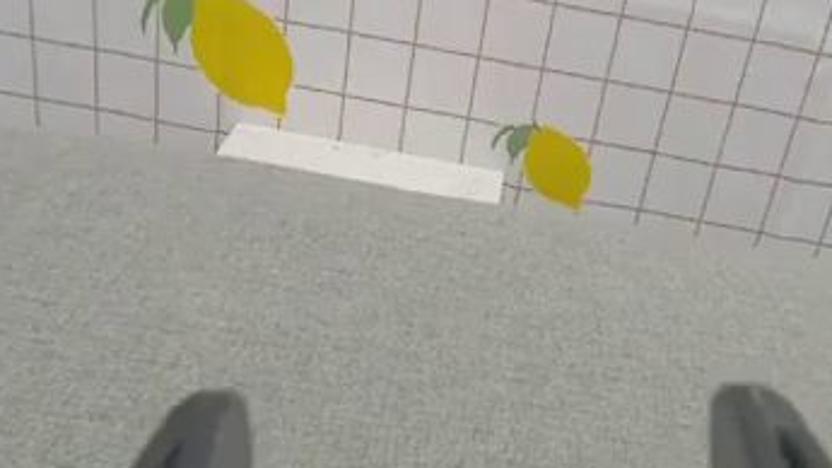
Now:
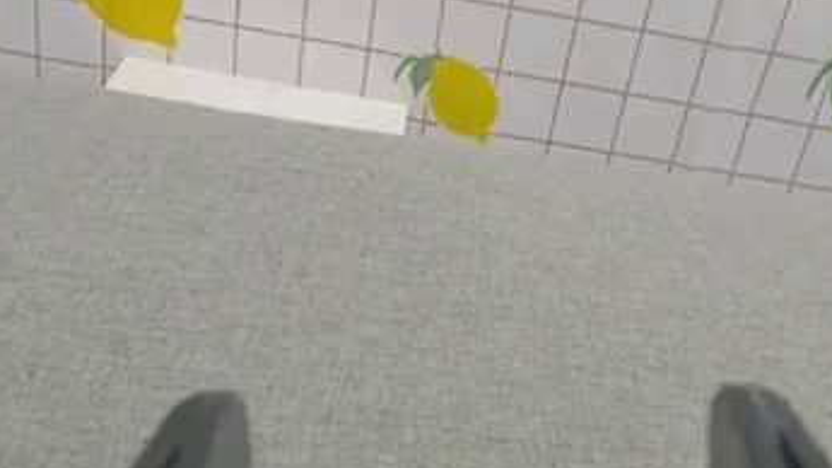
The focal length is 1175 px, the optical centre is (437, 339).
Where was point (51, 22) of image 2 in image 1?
[171, 89]
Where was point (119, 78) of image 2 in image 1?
[232, 143]
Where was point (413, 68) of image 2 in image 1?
[510, 137]
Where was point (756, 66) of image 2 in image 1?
out of view
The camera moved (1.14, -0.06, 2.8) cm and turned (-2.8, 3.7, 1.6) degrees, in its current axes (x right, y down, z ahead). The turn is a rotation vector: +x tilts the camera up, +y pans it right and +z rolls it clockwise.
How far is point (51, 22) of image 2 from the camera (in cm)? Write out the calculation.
Match in image 1: (171, 89)
Lens distortion: small
Without the rotation = (171, 89) rotated by (2.8, -3.7, -1.6) degrees = (78, 32)
Disparity in x = 78 − 51 = 27 px
Pixels from centre = 78 − 437 = -359 px
Depth = (focal length × move right − pixels from centre × move ahead) / disparity = (1175 × 1.14 − (-359) × 2.8) / 27 = (1339.5 − (-1005.2)) / 27 = 2344.7 / 27 = 86.8 cm
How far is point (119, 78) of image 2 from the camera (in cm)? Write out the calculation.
Match in image 1: (232, 143)
Lens distortion: small
Without the rotation = (232, 143) rotated by (2.8, -3.7, -1.6) degrees = (144, 87)
Disparity in x = 144 − 119 = 25 px
Pixels from centre = 144 − 437 = -293 px
Depth = (focal length × move right − pixels from centre × move ahead) / disparity = (1175 × 1.14 − (-293) × 2.8) / 25 = (1339.5 − (-820.4)) / 25 = 2159.9 / 25 = 86.4 cm
